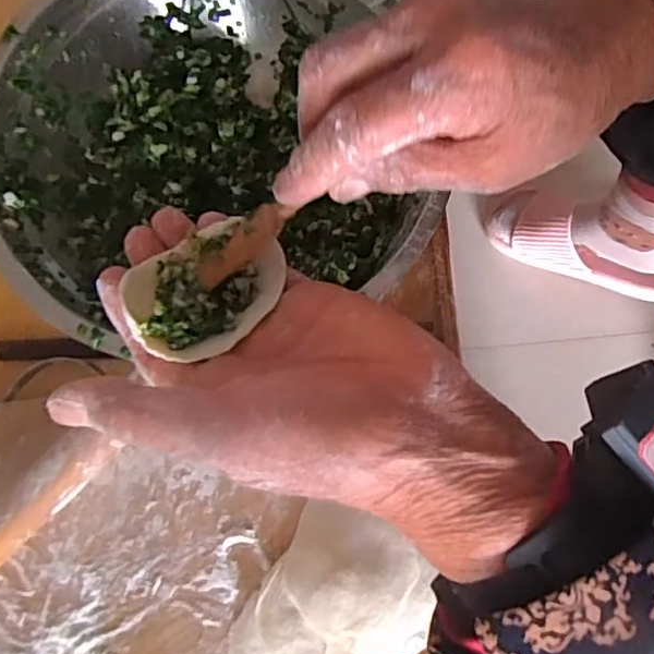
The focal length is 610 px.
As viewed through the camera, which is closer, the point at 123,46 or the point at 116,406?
the point at 116,406

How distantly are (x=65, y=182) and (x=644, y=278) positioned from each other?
61.5 cm

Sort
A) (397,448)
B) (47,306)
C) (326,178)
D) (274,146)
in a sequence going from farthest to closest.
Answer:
(274,146) → (47,306) → (326,178) → (397,448)

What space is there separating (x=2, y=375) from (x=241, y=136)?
188mm

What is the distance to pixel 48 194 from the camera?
353 mm

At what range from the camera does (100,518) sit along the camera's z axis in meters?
0.34

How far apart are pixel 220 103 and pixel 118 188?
0.08 meters

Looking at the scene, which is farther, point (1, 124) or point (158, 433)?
point (1, 124)

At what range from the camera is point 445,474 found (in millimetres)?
196

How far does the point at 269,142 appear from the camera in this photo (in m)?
0.37

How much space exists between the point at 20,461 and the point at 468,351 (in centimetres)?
53.6

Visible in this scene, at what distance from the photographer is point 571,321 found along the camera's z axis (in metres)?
0.77

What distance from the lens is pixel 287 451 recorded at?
0.630ft

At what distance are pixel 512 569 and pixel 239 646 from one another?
174mm

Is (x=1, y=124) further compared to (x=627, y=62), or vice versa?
(x=1, y=124)

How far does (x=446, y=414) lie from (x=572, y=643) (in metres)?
0.08

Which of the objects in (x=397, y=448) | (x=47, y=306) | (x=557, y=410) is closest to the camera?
(x=397, y=448)

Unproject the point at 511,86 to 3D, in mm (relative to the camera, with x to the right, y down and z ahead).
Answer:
(59, -76, 182)

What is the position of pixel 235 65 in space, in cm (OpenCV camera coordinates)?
(-5.4, -16.2, 38.0)

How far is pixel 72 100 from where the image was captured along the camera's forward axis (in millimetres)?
367

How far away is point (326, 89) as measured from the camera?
20.3cm

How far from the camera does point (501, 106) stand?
186 mm

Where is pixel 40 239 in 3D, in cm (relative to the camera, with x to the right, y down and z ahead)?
(-14.3, -4.7, 33.9)
